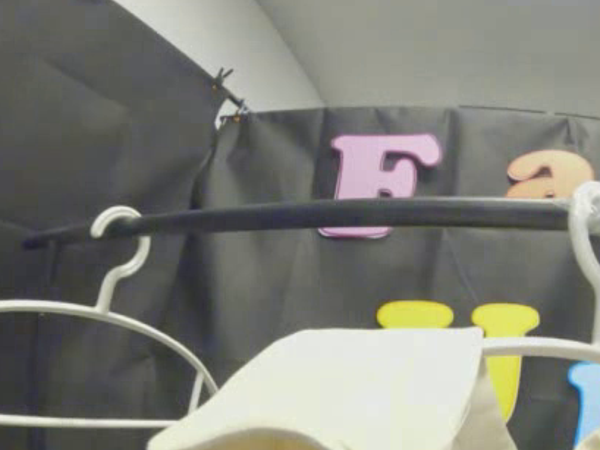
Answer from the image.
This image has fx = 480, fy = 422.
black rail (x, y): column 524, row 217
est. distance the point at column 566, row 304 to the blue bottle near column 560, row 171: not found
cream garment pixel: column 320, row 441
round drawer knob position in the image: not in the image
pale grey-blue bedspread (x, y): pale grey-blue bedspread not visible
